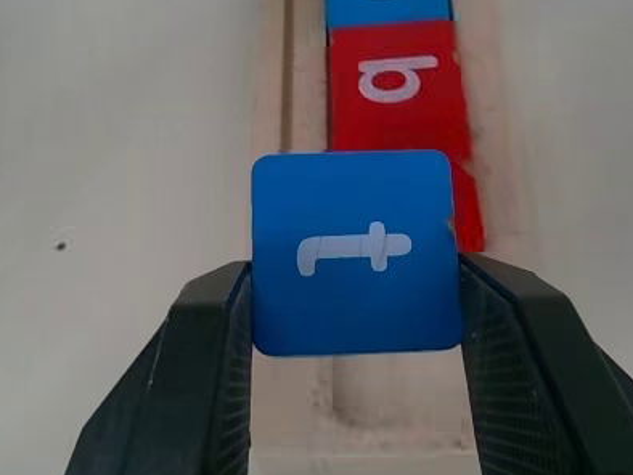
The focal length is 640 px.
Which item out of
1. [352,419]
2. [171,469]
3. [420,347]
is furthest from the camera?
[352,419]

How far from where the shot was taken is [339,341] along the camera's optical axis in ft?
0.301

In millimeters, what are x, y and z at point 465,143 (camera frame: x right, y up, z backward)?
(33, 21, -141)

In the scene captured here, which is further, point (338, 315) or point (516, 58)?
point (516, 58)

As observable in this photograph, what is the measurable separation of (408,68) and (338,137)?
2.5cm

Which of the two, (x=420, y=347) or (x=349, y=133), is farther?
(x=349, y=133)

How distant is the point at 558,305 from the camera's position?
0.074 meters

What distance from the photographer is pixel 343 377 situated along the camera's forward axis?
135 millimetres

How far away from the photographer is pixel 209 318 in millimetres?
75

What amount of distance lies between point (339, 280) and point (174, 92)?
108 millimetres

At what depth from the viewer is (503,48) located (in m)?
0.171

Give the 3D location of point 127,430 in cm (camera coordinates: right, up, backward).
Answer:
(-1.9, -1.9, -6.3)

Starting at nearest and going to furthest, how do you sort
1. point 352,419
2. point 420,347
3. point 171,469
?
1. point 171,469
2. point 420,347
3. point 352,419

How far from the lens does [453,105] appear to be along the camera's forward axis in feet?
0.476

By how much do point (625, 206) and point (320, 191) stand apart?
0.091 m

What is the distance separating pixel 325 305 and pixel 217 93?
10.3cm

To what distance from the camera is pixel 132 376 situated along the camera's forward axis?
6.8 centimetres

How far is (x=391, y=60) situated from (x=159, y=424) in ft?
0.371

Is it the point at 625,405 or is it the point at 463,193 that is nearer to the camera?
the point at 625,405

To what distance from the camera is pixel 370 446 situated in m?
0.131

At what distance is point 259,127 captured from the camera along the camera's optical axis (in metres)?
0.162

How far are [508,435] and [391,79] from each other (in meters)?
0.096

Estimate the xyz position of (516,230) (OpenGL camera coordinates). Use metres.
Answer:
(0.047, 0.002, -0.147)
